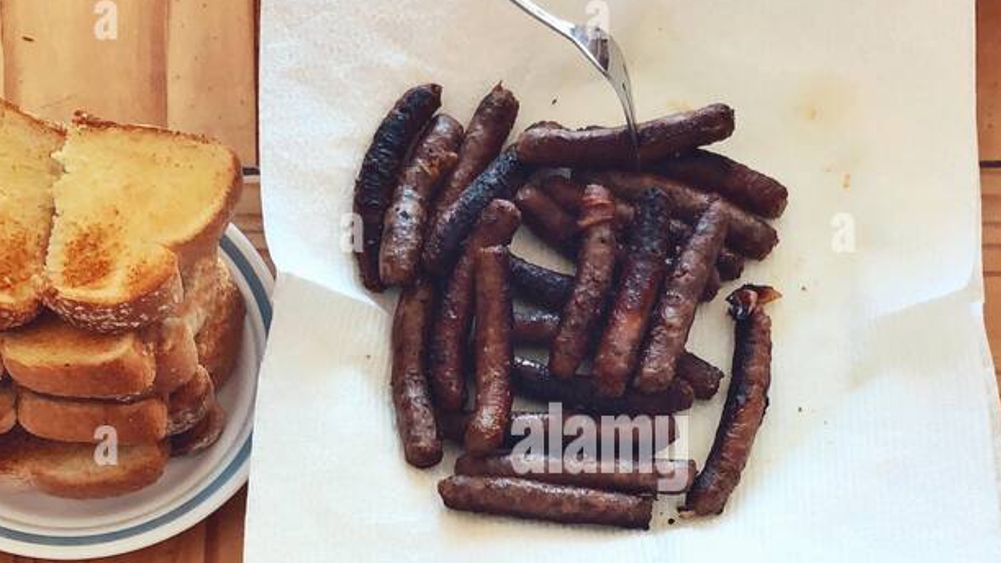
Across, is the pile of sausages at pixel 570,315 bigger than 300 millimetres? Return JSON.
Answer: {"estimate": false}
how far away is the plate of toast at pixel 63,329 from the camera in this shot
Answer in millimetres. Return JSON.
Answer: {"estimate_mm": 993}
Compute the depth of the pile of sausages at pixel 570,315 in camera coordinates. Answer in millimetres. Return JSON.
Answer: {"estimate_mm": 1055}
